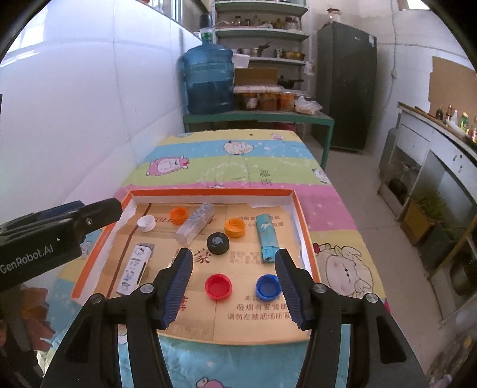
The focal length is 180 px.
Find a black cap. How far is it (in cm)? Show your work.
Pixel: (218, 243)
Edges: (206, 243), (229, 243)
Apparent size = 229 − 206 = 23 px
True size ≈ 3.0 cm
Depth = focal length × true size ÷ apparent size = 180 × 3.0 ÷ 23 = 23.5 cm
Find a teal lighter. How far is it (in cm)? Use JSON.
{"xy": [267, 239], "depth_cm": 23.8}
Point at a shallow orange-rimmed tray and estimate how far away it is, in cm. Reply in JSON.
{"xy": [209, 192], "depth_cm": 30.6}
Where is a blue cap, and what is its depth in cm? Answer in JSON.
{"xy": [268, 287], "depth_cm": 19.2}
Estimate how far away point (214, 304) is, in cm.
18.5
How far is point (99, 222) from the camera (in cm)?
10.2
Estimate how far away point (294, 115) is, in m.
0.832
